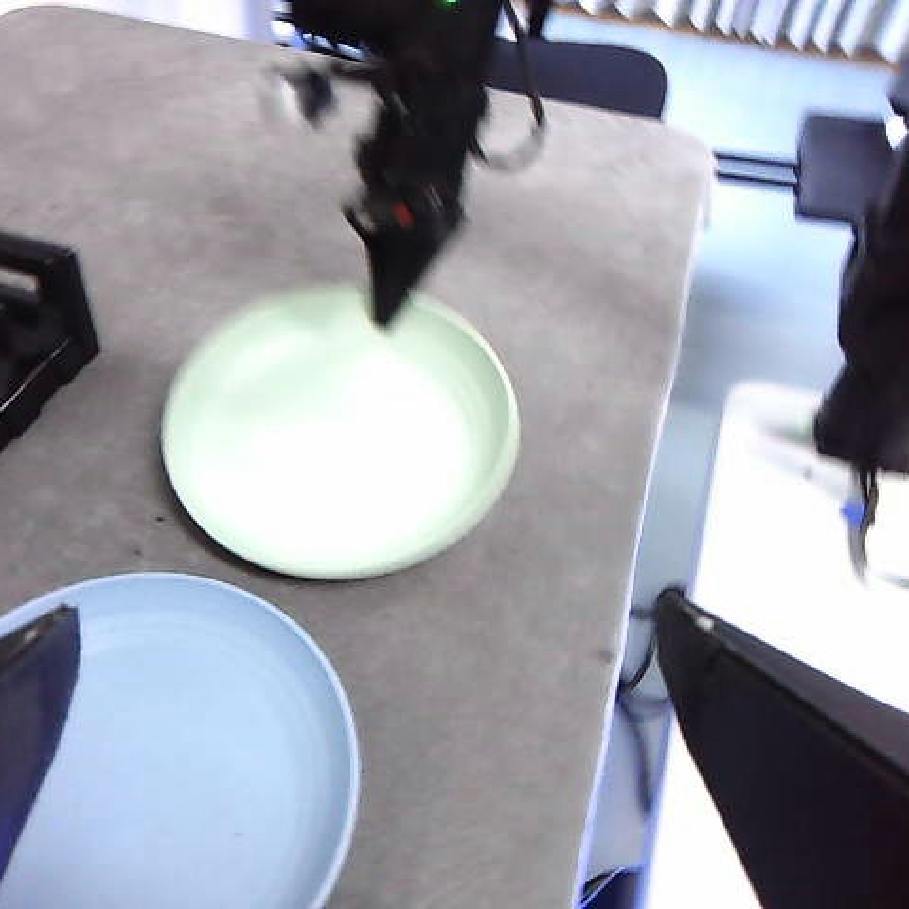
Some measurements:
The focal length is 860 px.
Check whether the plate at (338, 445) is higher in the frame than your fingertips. Yes.
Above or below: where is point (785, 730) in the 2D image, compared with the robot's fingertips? Point (785, 730) appears below the robot's fingertips in the 2D image.
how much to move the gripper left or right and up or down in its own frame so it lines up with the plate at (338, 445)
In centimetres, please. Move the gripper 2.0 cm left and 10.6 cm down.
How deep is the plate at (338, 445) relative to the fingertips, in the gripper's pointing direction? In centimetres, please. It's 37.7 cm.
